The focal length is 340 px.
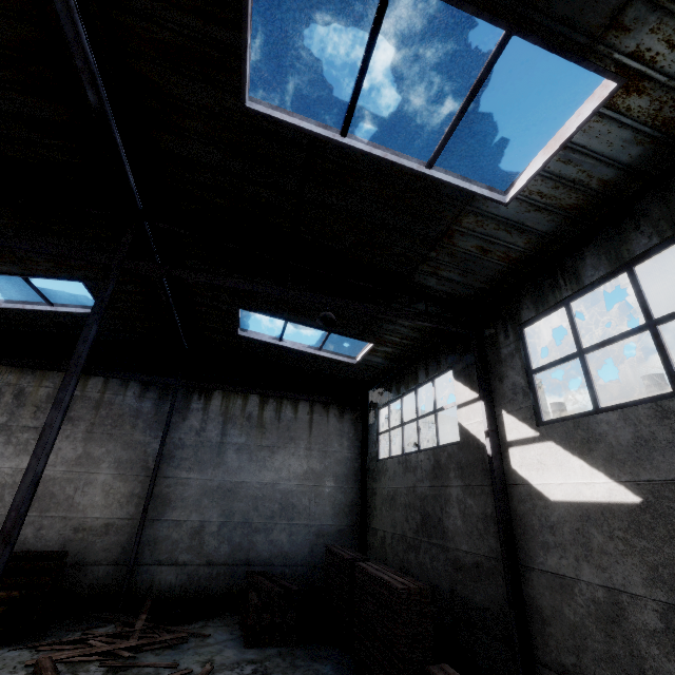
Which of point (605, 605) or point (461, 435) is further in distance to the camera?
point (461, 435)

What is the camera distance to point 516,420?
6.73 m

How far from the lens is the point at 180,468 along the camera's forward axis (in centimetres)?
1240

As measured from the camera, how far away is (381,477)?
12.6 metres

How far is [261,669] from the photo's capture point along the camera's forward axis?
24.2 ft

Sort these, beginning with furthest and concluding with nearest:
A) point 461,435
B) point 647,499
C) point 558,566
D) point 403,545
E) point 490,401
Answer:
point 403,545 → point 461,435 → point 490,401 → point 558,566 → point 647,499

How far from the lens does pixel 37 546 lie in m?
10.5

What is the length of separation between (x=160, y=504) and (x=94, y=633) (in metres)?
3.63

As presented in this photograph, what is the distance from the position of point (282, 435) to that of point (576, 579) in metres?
10.5

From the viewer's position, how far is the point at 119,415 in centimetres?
1257

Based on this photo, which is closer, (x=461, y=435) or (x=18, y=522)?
(x=18, y=522)

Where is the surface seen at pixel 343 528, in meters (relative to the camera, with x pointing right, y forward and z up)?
(0.22, 13.05, -7.40)

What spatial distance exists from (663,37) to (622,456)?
199 inches

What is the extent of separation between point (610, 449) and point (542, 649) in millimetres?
3502

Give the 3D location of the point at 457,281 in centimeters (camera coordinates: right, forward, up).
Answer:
(271, 765, 128)

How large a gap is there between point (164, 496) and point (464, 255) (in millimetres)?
12432

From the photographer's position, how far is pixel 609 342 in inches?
207

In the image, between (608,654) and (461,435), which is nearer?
(608,654)

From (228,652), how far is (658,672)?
331 inches

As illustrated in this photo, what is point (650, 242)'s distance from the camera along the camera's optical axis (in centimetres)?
484

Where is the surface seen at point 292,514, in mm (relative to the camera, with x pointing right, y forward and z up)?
(-1699, 12789, -6694)

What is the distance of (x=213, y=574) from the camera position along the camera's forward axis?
11422 millimetres

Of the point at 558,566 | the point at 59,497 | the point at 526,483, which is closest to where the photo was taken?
the point at 558,566
